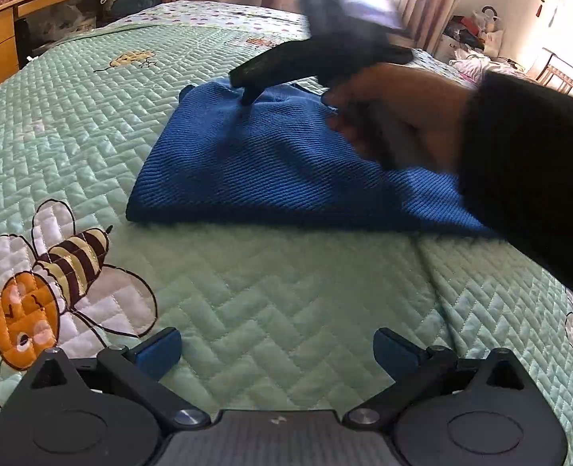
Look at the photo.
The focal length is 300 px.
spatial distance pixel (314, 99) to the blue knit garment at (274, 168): 17.5 centimetres
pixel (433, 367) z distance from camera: 7.8 centimetres
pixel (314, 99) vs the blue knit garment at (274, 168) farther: Pixel (314, 99)
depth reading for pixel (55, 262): 15.7 centimetres
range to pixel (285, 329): 16.6 centimetres
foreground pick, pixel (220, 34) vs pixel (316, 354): Pixel (316, 354)
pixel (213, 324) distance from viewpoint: 15.9 centimetres
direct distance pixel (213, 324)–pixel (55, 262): 12.0 centimetres
